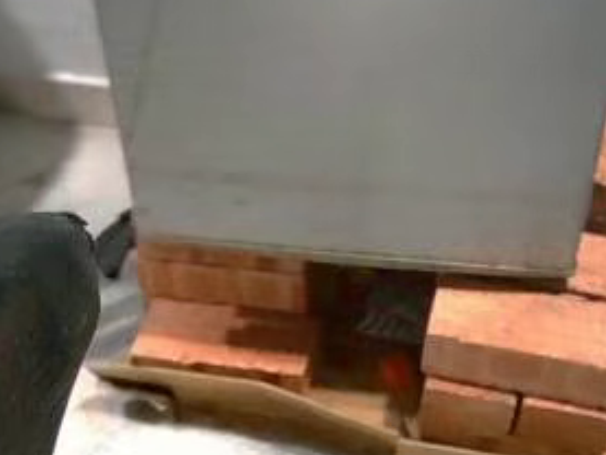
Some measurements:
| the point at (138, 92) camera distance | 844 mm |
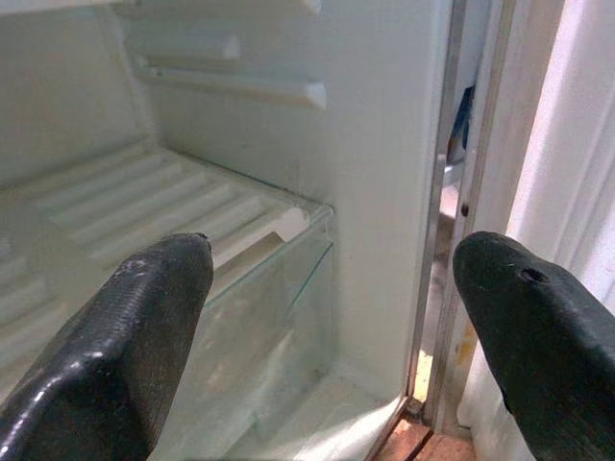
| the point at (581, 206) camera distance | 211 mm |
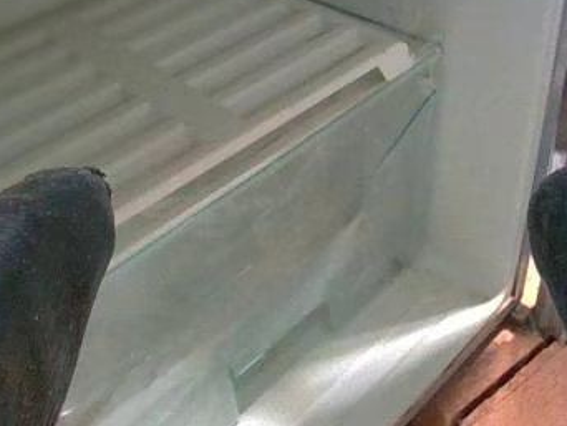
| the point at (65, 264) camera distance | 83 mm |
